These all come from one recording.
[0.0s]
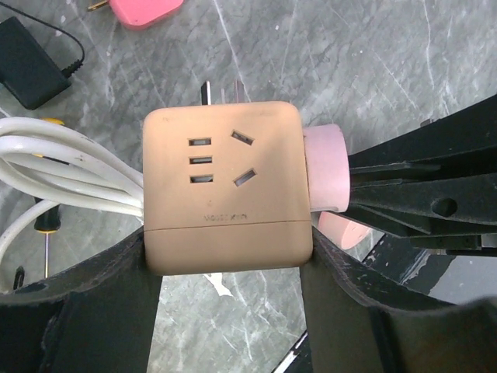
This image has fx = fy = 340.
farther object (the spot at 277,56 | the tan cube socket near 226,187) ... the spot at 277,56
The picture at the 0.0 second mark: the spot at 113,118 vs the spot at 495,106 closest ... the spot at 495,106
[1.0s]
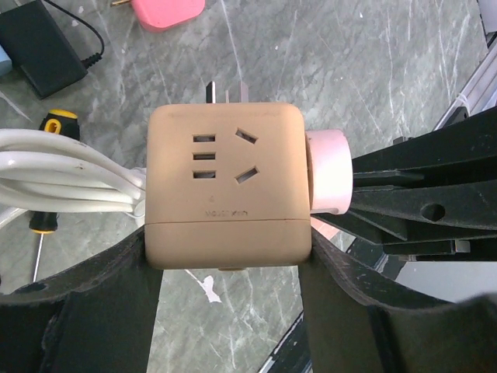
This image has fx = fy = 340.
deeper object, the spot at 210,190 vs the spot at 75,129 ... the spot at 75,129
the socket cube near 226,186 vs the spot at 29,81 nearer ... the socket cube near 226,186
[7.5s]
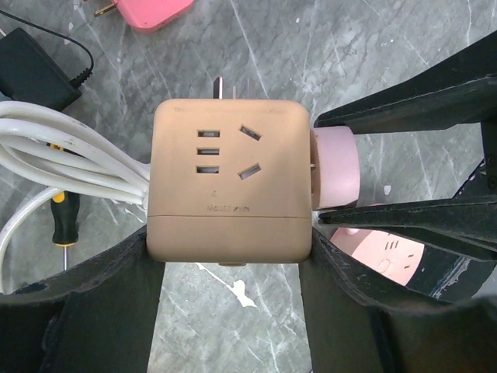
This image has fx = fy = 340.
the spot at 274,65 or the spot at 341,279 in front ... the spot at 341,279
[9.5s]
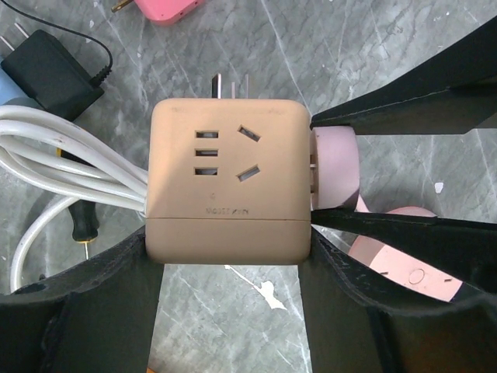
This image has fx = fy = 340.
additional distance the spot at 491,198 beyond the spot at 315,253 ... 19.7 cm
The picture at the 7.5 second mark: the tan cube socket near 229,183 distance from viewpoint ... 11.2 cm
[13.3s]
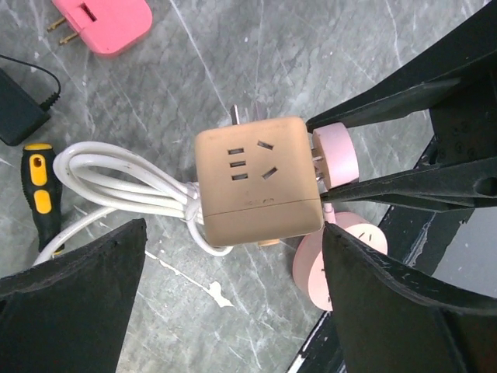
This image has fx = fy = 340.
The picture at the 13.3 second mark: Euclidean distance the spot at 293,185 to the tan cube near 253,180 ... 1.8 cm
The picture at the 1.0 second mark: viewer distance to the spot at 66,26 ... 23.3 cm
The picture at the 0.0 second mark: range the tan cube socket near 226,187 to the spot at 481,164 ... 10.9 cm
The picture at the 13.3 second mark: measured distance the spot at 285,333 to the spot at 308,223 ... 25.7 cm
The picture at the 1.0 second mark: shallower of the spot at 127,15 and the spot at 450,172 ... the spot at 450,172
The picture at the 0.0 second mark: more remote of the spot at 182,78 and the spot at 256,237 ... the spot at 182,78
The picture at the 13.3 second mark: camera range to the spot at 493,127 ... 16.1 cm
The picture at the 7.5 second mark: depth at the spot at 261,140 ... 11.4 cm
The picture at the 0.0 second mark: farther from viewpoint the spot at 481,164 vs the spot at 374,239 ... the spot at 374,239
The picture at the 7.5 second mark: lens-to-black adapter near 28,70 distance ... 21.0 cm
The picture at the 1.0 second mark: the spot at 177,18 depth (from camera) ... 25.9 cm
